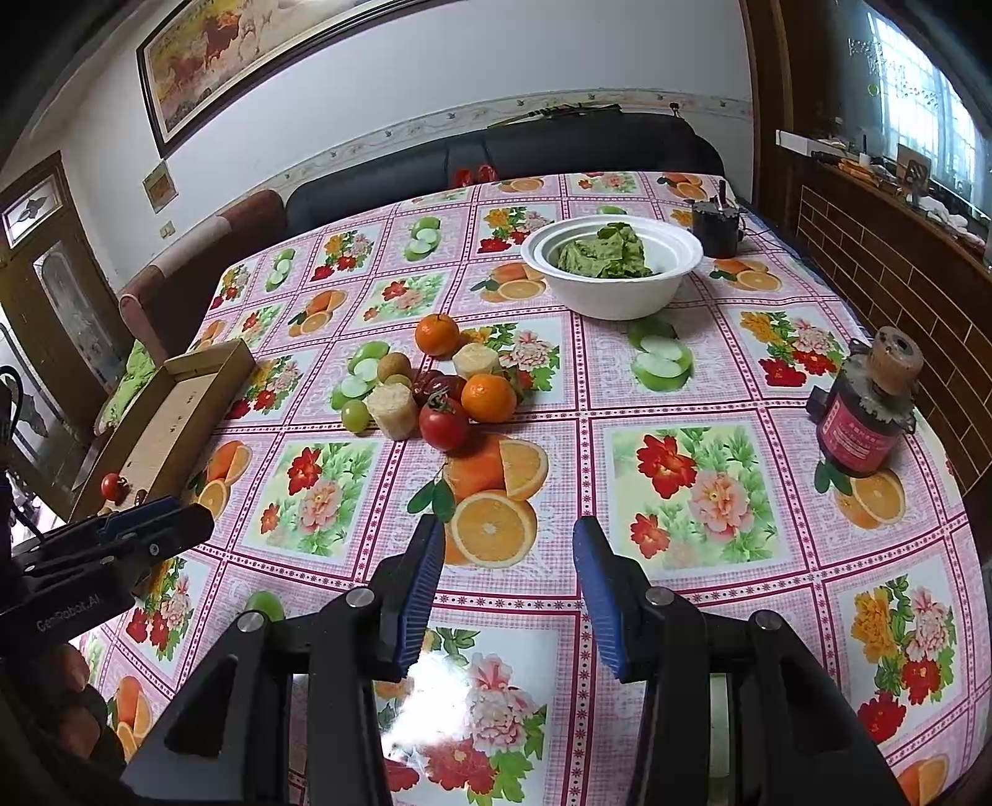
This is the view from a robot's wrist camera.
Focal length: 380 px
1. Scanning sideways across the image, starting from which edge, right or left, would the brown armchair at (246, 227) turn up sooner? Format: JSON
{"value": "left"}
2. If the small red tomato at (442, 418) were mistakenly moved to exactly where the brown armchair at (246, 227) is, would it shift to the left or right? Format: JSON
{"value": "left"}
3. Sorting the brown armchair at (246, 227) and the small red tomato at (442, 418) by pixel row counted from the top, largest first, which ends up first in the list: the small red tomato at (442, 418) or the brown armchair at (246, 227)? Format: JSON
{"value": "the small red tomato"}
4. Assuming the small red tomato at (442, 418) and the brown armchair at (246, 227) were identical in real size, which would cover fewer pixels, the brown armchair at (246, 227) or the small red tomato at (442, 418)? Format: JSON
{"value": "the brown armchair"}
